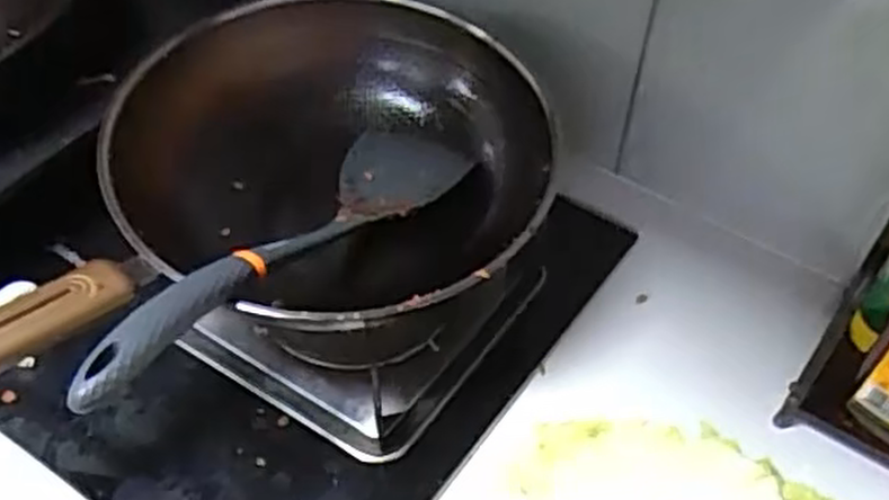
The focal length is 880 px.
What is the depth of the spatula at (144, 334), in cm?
56.7
